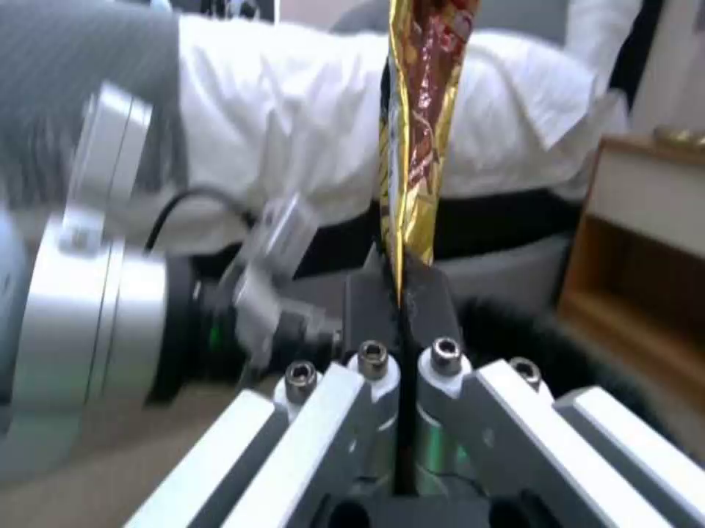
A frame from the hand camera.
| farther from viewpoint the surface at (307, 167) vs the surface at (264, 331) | the surface at (307, 167) |
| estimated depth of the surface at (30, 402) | 16.5 centimetres |
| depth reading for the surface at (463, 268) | 91.6 centimetres |
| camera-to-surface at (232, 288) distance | 22.9 centimetres |
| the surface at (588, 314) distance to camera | 107.3 centimetres |
